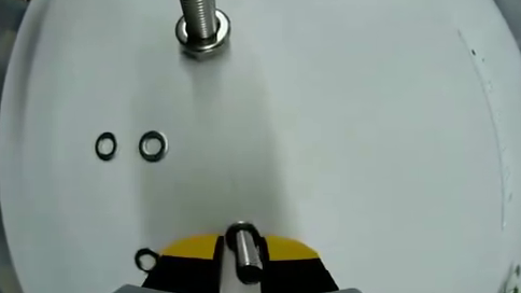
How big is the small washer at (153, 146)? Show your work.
True size ≈ 1.9 cm
Edge pixels: (153, 130), (153, 162)
Size in pixels = 162 - 130 = 32 px
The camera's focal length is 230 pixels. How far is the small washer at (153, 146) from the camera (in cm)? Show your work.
Distance = focal length × true size / size in pixels = 230 × 1.9 / 32 = 13.7 cm
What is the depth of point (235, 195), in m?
0.130
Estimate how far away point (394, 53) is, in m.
0.151
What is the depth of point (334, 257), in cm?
12.2
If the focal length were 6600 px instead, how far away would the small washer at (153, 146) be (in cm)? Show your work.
Distance = focal length × true size / size in pixels = 6600 × 1.9 / 32 = 391.9 cm
